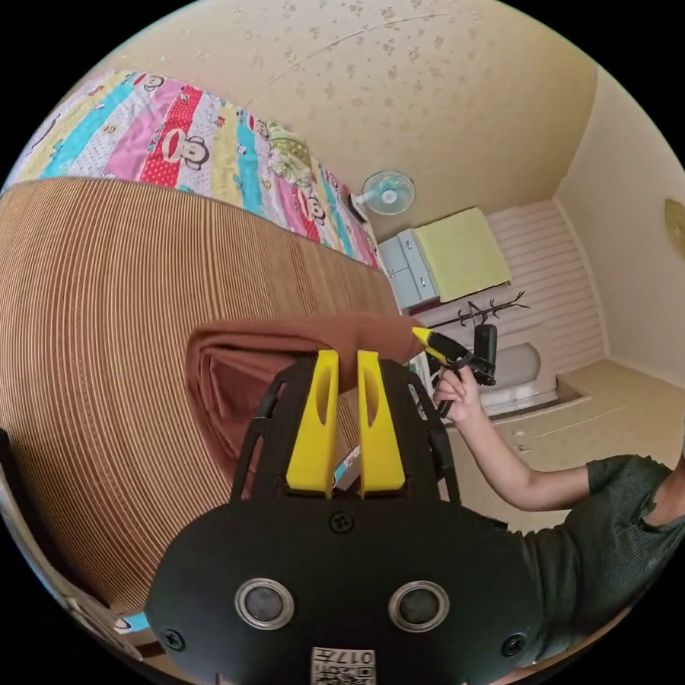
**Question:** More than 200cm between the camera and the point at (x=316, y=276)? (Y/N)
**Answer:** N

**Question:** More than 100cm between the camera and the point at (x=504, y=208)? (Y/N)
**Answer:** Y

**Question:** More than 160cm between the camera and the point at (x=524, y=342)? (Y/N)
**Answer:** Y

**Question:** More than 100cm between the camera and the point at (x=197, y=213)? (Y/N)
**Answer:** N

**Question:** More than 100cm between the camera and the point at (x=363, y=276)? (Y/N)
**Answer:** Y

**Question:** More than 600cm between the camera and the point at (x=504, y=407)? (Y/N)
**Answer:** N

